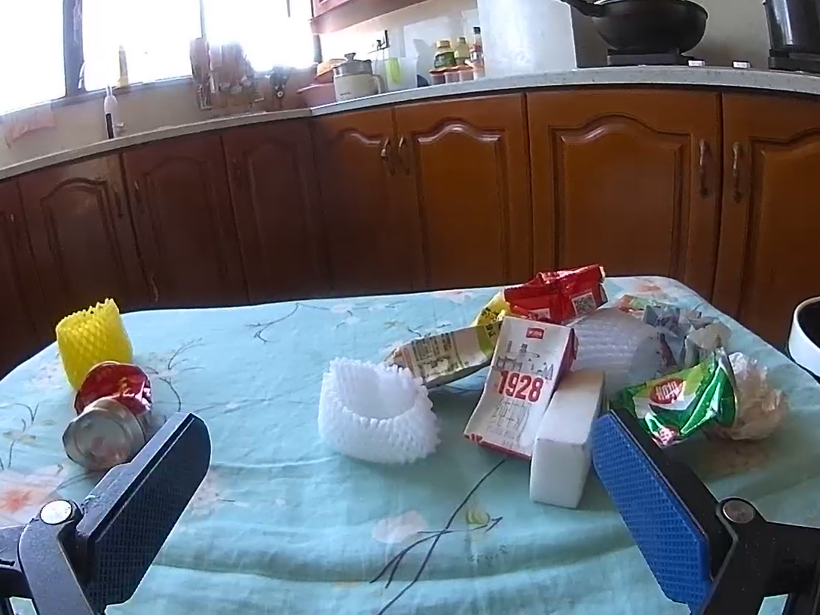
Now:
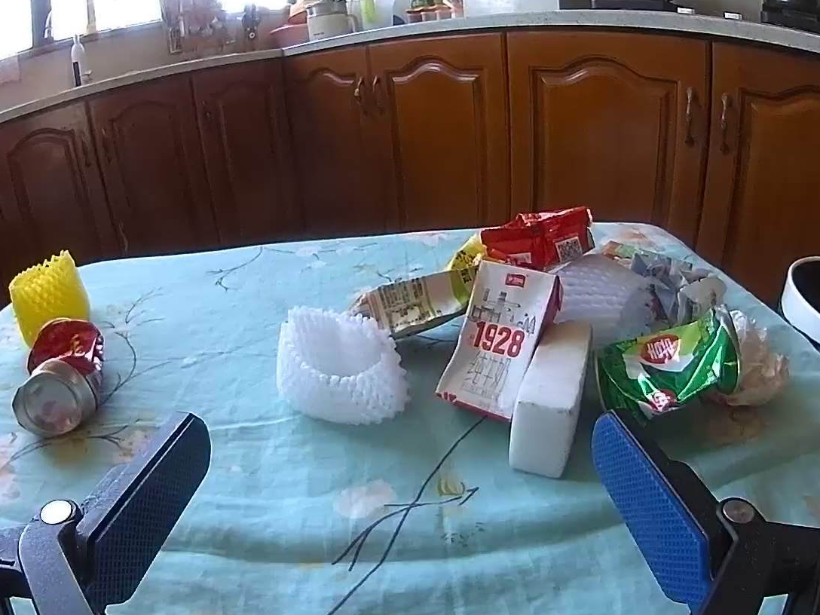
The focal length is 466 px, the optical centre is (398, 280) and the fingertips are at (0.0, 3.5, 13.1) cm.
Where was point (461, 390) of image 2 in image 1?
[487, 432]
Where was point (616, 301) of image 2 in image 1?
[628, 349]
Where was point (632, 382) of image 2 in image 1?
[640, 421]
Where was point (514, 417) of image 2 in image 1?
[534, 454]
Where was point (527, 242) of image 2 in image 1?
[546, 298]
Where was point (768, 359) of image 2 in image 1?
[768, 395]
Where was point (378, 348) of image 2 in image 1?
[412, 395]
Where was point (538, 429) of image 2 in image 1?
[555, 464]
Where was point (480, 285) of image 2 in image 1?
[503, 338]
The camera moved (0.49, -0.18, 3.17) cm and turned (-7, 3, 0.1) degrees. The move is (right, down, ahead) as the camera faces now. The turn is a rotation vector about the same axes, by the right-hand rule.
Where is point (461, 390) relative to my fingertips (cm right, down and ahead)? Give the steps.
Same point in image 1: (487, 432)
Lens distortion: too large to triangulate
Estimated depth ≈ 24.9 cm
Right of the camera ≈ 3.5 cm
Down from the camera ≈ 6.0 cm
From the fingertips = (right, down, depth) − fingertips = (3.5, 6.0, 24.9) − (0.0, 3.5, 13.1) = (3.5, 2.5, 11.8) cm
If I closed now, would that point be between the fingertips? no
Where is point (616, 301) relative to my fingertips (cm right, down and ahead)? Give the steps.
Same point in image 1: (628, 349)
Lens distortion: too large to triangulate
Estimated depth ≈ 26.4 cm
Right of the camera ≈ 13.4 cm
Down from the camera ≈ 1.3 cm
From the fingertips = (right, down, depth) − fingertips = (13.4, 1.3, 26.4) − (0.0, 3.5, 13.1) = (13.4, -2.2, 13.3) cm
If I closed now, would that point be between the fingertips? no
